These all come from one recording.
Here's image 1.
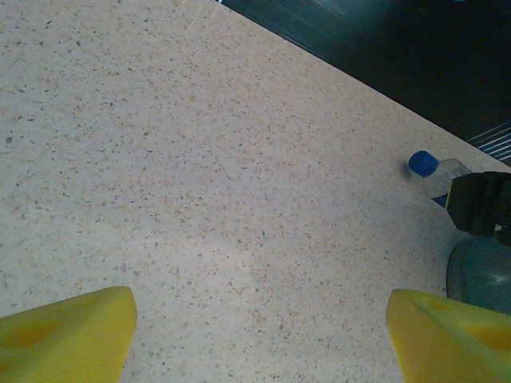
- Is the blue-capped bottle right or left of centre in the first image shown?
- right
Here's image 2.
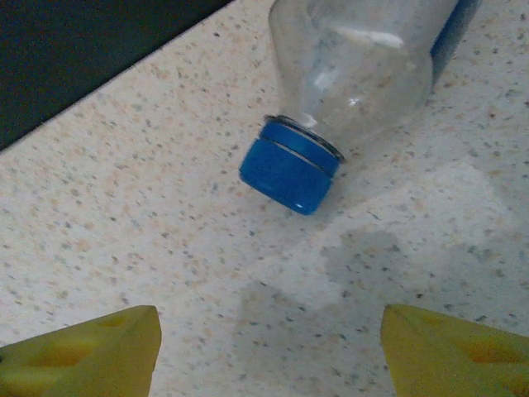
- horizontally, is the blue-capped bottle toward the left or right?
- right
